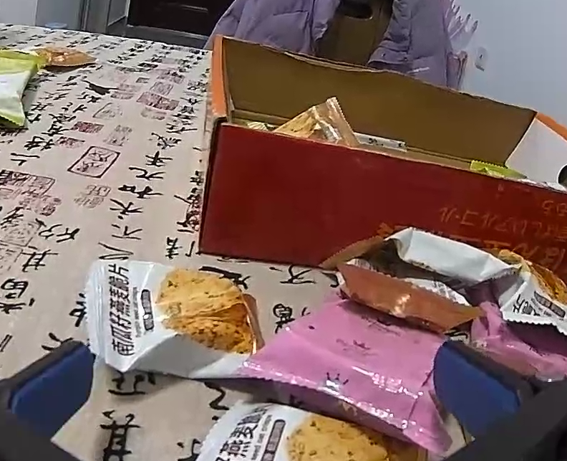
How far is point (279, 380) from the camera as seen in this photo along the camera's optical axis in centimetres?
17.6

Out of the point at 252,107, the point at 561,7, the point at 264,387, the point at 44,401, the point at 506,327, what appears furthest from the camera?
the point at 561,7

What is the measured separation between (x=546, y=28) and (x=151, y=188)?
162.2 centimetres

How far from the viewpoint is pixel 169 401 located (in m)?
0.18

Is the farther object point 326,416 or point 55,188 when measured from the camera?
point 55,188

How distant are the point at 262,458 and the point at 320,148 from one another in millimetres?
141

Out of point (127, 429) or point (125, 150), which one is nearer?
point (127, 429)

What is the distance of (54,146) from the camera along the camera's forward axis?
1.108 feet

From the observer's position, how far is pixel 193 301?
20.7 cm

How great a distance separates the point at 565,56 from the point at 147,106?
140.8 cm

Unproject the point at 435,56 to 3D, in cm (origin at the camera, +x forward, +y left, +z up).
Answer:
(124.5, -38.1, 42.9)

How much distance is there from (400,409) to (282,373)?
42mm

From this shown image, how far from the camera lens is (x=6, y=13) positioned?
2.36 metres

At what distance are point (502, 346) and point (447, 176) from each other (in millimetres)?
89

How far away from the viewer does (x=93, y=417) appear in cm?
16.6

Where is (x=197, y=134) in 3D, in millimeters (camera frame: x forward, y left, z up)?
(413, 68, 75)

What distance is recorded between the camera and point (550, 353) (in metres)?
0.22

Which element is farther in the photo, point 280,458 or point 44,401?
point 280,458

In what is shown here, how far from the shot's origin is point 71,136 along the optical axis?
14.01 inches

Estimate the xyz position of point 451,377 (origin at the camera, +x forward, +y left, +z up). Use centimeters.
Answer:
(12.7, -4.2, -3.7)

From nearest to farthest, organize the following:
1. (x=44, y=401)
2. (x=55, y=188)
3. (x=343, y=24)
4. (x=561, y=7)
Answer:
1. (x=44, y=401)
2. (x=55, y=188)
3. (x=343, y=24)
4. (x=561, y=7)

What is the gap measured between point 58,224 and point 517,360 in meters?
0.23

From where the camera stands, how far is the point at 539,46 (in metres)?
1.53
